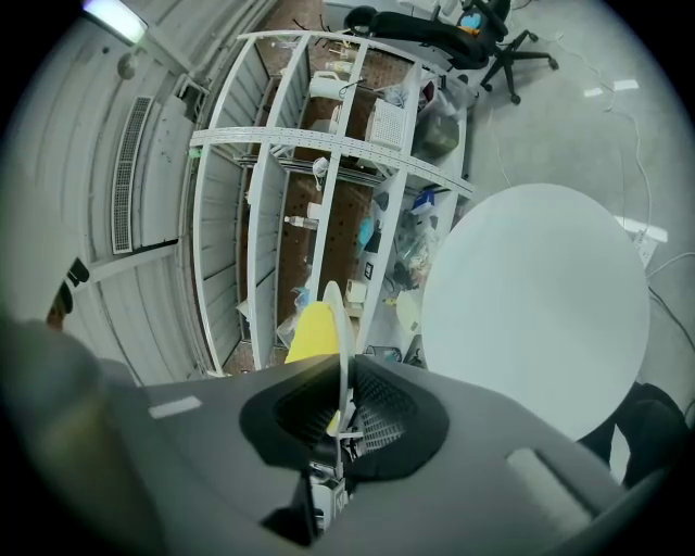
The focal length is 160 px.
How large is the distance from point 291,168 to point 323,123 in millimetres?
467

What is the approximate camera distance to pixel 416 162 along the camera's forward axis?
2.829ft

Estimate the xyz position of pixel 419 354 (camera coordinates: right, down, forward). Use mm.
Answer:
(622, 697, 1306)

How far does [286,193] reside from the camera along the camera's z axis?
4.391ft

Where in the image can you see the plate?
(339, 316)

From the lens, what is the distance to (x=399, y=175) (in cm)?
88.4

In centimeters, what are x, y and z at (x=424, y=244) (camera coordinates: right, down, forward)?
(57.1, -23.6, 118.1)

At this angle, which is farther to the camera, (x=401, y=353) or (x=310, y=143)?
(x=401, y=353)

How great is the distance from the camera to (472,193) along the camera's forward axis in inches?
37.50

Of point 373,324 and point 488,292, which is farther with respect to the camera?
point 373,324

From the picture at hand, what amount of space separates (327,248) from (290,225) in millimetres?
416

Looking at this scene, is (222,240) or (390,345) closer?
(222,240)

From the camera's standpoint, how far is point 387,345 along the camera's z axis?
5.195 ft

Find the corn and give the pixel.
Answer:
(314, 331)

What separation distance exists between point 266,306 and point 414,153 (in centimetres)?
181.0

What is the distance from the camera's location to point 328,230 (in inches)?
60.36

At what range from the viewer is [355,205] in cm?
149.1

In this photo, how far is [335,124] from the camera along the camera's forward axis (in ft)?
2.541

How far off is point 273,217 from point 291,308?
99.0cm

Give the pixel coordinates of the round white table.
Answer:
(532, 316)
